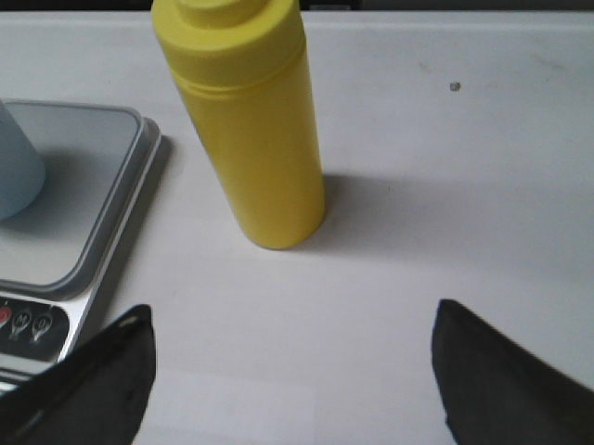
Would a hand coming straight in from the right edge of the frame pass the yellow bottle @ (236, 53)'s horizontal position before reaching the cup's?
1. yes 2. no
1
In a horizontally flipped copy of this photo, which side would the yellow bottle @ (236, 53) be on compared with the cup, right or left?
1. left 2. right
1
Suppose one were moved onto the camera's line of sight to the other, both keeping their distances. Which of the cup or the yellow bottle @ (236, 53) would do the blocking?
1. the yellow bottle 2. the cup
1
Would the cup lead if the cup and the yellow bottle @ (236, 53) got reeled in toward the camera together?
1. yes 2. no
2
